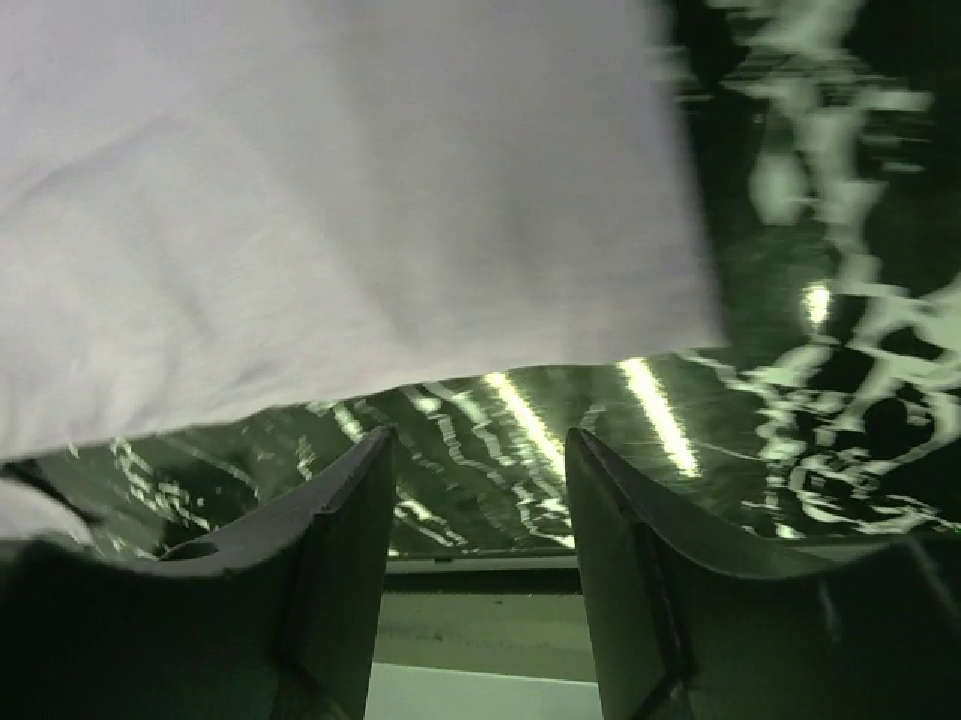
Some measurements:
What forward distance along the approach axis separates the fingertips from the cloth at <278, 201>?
47 mm
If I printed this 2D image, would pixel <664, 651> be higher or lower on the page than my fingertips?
lower
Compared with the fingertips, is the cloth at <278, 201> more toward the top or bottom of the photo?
top
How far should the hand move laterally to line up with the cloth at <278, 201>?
left: 51 mm
